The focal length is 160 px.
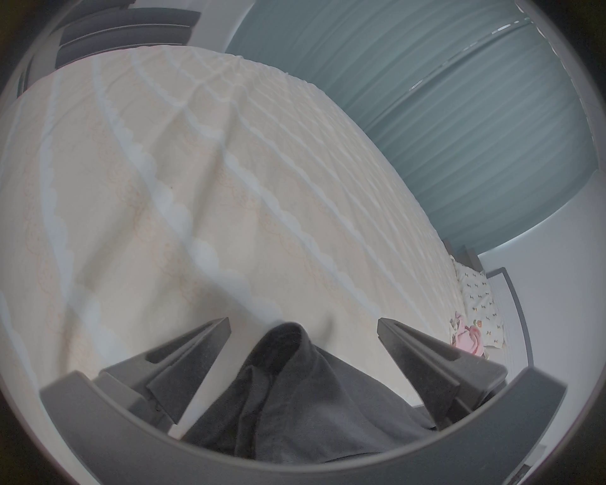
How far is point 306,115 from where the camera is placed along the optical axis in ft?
1.13

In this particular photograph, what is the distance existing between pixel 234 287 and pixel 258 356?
47mm

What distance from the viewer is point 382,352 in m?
0.16

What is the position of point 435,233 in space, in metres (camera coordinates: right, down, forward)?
(0.891, -0.062, 0.907)

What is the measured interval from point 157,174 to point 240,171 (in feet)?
0.24

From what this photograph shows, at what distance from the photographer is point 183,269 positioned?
0.279 feet

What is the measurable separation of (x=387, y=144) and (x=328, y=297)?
145.4 centimetres

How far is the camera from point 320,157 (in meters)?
0.27

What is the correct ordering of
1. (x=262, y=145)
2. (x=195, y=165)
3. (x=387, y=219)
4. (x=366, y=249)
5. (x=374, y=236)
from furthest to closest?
(x=387, y=219) > (x=374, y=236) > (x=366, y=249) > (x=262, y=145) > (x=195, y=165)

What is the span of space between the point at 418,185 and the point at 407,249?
4.096 ft

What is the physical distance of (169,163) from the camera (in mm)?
99

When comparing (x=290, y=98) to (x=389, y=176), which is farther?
(x=389, y=176)

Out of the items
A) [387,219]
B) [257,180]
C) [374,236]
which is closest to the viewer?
[257,180]

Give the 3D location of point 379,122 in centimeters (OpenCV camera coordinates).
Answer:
(61.0, -94.8, 103.9)

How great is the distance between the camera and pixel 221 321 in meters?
0.08

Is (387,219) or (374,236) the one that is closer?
(374,236)

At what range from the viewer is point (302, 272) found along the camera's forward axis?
0.459 ft

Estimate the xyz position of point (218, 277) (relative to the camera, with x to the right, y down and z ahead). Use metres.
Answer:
(-0.053, 0.022, 0.097)

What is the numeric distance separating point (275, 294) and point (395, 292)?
0.661 ft

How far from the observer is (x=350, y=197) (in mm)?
265

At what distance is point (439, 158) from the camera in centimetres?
97.6

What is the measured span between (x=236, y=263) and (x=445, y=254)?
1.34 m
